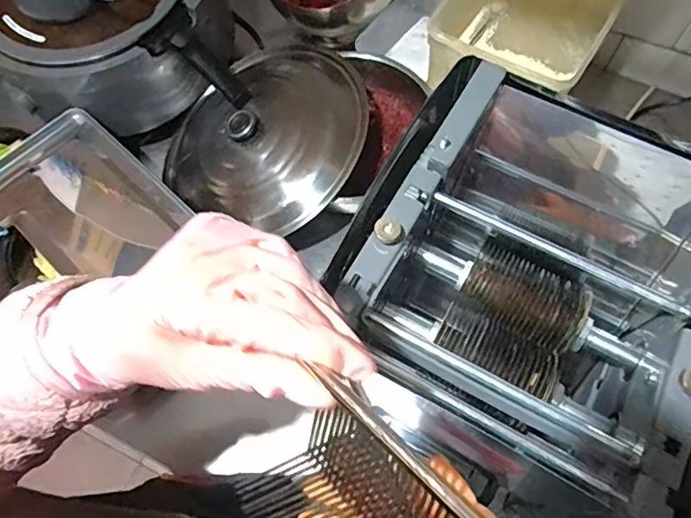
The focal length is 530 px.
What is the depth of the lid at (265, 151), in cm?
70.8
